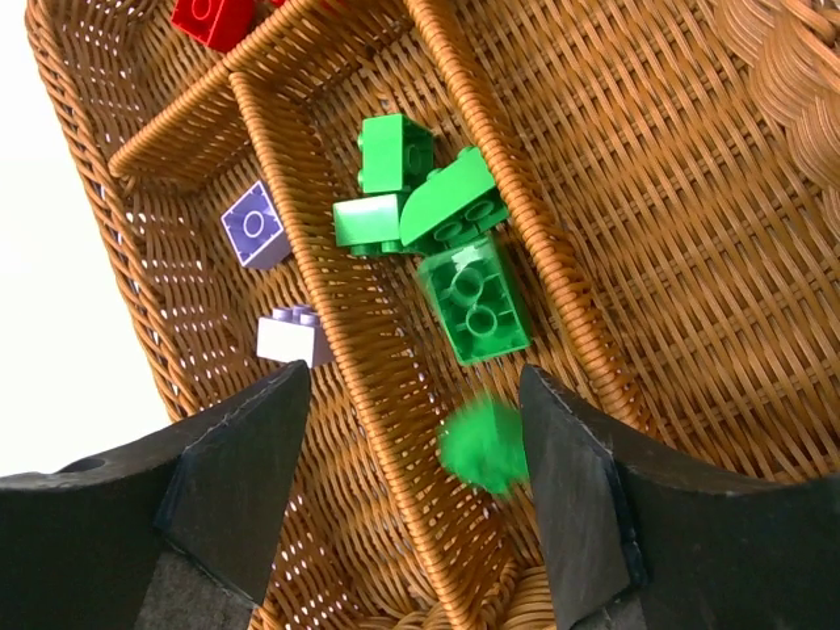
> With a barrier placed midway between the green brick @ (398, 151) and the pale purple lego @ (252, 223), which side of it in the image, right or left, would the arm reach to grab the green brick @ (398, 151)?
right
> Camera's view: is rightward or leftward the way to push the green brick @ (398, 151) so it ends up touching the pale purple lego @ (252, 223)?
leftward
